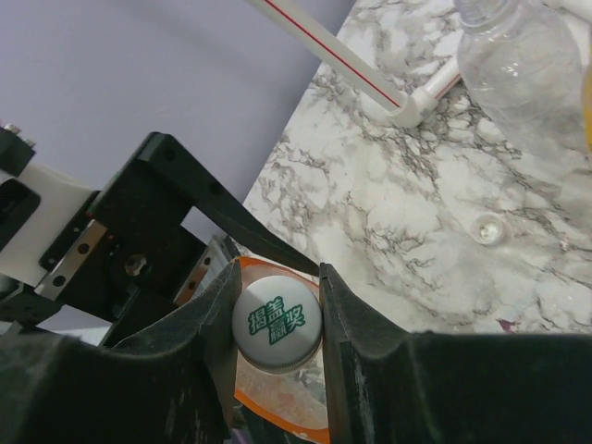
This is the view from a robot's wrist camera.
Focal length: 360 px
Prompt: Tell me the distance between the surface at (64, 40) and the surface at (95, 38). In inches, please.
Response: About 1.6 inches.

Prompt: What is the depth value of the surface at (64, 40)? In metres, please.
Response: About 0.515 metres.

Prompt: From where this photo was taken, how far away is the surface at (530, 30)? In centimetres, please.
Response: About 21.0 centimetres.

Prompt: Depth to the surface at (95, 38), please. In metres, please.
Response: About 0.531 metres.

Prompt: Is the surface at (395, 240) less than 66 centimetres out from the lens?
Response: Yes.

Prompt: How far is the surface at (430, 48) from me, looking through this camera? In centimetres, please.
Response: About 48.7 centimetres.

